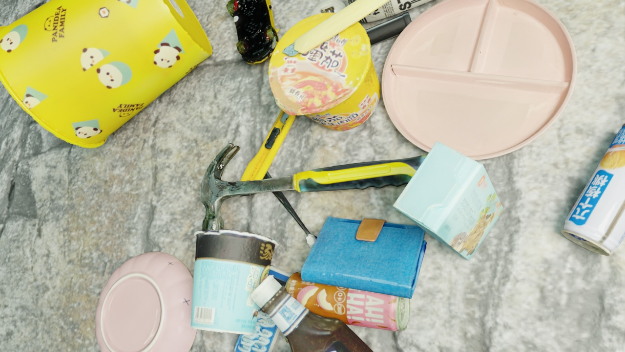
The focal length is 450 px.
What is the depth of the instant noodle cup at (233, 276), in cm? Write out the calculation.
Edge pixels: (233, 230), (233, 333)
Actual size across the view ≈ 13.2 cm
Size in the image = 333 - 230 = 103 px
Depth = focal length · actual size / size in the image = 450 · 13.2 / 103 = 57.7 cm
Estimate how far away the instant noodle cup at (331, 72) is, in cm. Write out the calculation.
Edge pixels: (328, 13), (328, 128)
Actual size across the view ≈ 15.5 cm
Size in the image = 128 - 13 = 115 px
Depth = focal length · actual size / size in the image = 450 · 15.5 / 115 = 60.7 cm
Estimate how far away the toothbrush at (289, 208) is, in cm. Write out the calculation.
Edge pixels: (266, 172), (314, 243)
Actual size across the view ≈ 12.3 cm
Size in the image = √((314 - 266)² + (243 - 172)²) = 86 px
Depth = focal length · actual size / size in the image = 450 · 12.3 / 86 = 64.4 cm
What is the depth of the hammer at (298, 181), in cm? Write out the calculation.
Edge pixels: (206, 208), (425, 155)
Actual size across the view ≈ 30.5 cm
Size in the image = √((425 - 206)² + (208 - 155)²) = 225 px
Depth = focal length · actual size / size in the image = 450 · 30.5 / 225 = 61.0 cm
